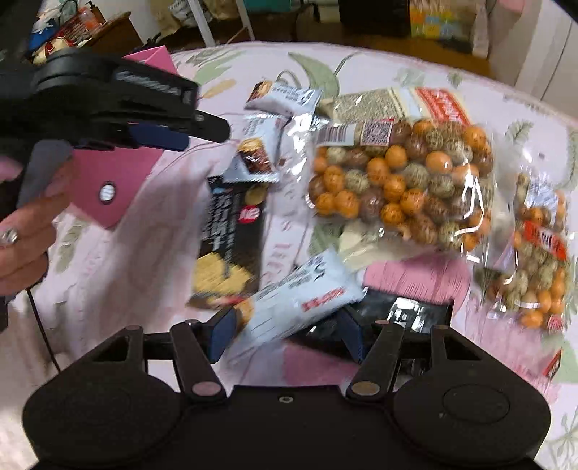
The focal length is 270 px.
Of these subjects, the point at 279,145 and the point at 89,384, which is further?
the point at 279,145

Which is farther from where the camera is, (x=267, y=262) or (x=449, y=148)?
(x=267, y=262)

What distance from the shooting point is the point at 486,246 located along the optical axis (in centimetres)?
12.9

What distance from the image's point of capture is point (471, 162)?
0.441 feet

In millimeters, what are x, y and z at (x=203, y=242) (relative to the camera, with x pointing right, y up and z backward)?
(-68, 7, -221)

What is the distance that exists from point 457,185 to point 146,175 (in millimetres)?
312

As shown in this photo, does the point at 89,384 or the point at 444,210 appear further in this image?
the point at 444,210

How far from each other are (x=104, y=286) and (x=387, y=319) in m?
0.27

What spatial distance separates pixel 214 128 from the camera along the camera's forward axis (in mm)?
166

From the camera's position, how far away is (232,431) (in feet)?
0.15

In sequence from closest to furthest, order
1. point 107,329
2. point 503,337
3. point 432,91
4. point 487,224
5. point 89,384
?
1. point 89,384
2. point 487,224
3. point 503,337
4. point 432,91
5. point 107,329

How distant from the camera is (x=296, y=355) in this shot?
183mm

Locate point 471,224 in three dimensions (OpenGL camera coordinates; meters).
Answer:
(0.109, 0.016, -0.130)

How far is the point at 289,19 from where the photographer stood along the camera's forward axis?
0.99 meters

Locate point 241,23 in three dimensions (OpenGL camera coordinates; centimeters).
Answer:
(-21.2, 110.0, -94.3)

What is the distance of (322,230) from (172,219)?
0.483 feet

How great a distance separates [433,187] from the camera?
0.477 ft

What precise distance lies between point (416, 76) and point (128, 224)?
0.40m

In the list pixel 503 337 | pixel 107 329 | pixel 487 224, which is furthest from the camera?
pixel 107 329

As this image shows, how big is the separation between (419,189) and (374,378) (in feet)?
0.43

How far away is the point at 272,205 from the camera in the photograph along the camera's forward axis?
0.23m

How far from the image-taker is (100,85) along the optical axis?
7.4 centimetres

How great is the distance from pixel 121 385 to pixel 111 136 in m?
0.18
